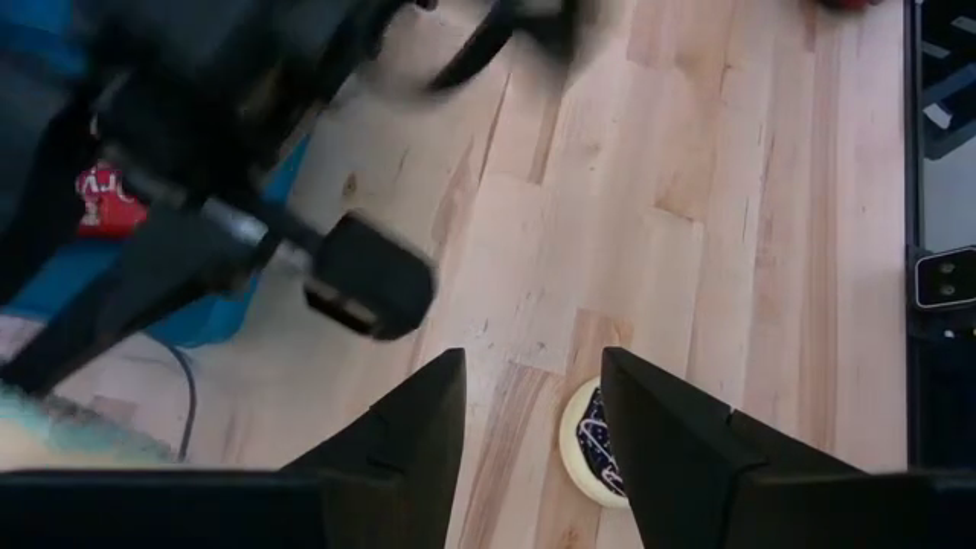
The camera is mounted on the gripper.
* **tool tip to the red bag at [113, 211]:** 28.3 cm
